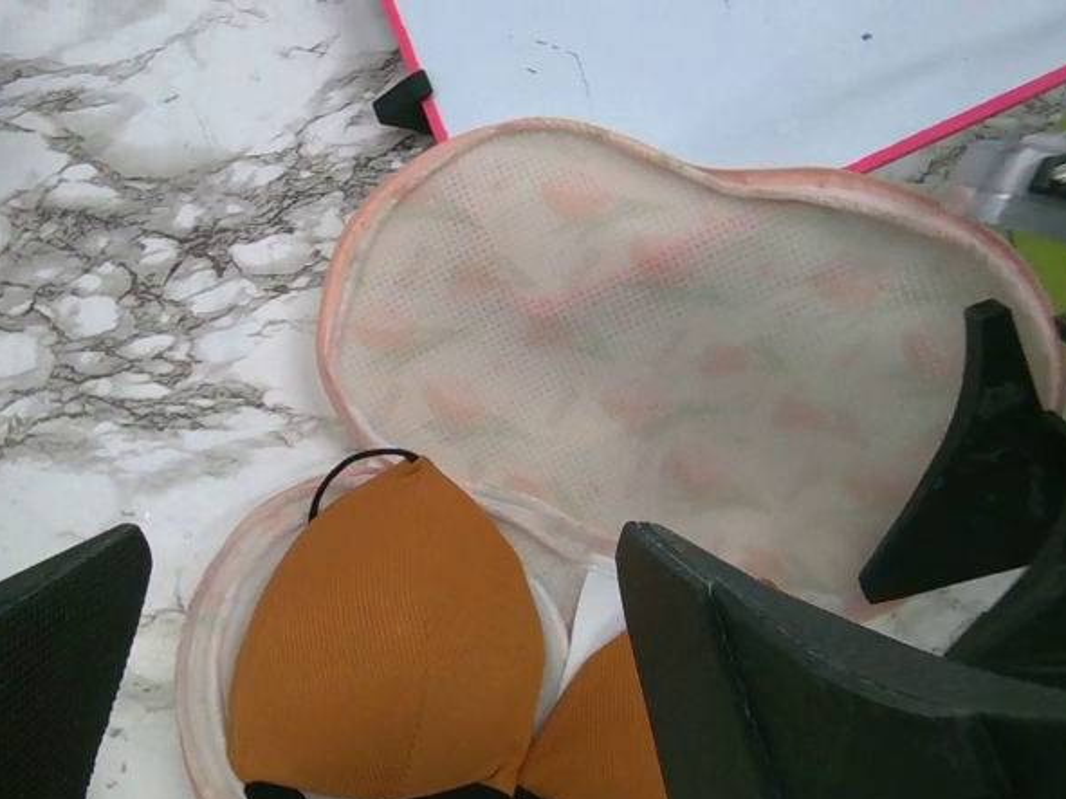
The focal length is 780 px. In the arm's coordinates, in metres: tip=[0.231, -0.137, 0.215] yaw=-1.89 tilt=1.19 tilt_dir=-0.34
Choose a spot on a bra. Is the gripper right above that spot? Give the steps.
Bra: pixel (383, 698)
Where the gripper would land: (377, 614)
Gap right in the image: about 0.002 m
Gap up in the image: about -0.030 m
Image right, in the arm's axes = (cos(yaw), sin(yaw)) = (cos(-1.89), sin(-1.89)) = (-0.314, -0.949)
Image up, in the arm's axes = (-sin(yaw), cos(yaw)) = (0.949, -0.314)
Move = gap right * image right + gap up * image up = 0.002 * (-0.314, -0.949) + (-0.030) * (0.949, -0.314) = (-0.029, 0.008) m
Target = tip + move = (0.231, -0.137) + (-0.029, 0.008) = (0.202, -0.129) m
Distance to move = sqrt((-0.029)^2 + 0.008^2) = 0.030 m
Lined up (within 0.02 m)? 0.030 >= 0.02, so no
